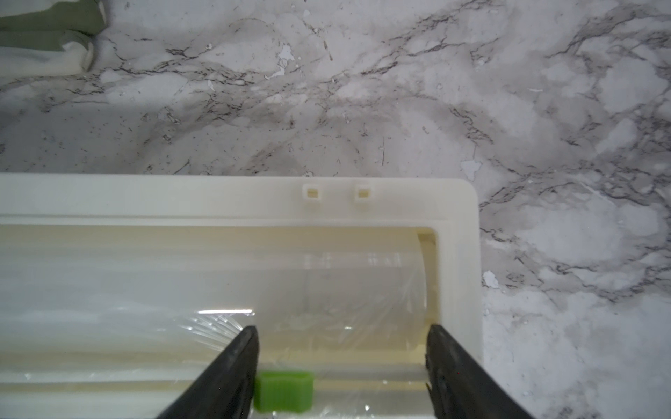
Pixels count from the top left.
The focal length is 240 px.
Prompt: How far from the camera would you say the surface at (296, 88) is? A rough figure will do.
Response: approximately 18 centimeters

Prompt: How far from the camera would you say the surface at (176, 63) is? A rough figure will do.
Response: approximately 18 centimeters

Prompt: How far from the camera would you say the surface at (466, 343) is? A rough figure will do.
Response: approximately 12 centimeters

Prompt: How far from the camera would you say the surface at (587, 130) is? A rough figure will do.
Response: approximately 19 centimeters

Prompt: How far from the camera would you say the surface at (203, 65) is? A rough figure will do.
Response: approximately 18 centimeters

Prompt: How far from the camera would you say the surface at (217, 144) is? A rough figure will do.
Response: approximately 18 centimeters

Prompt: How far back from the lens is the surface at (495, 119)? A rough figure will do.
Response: approximately 18 centimeters

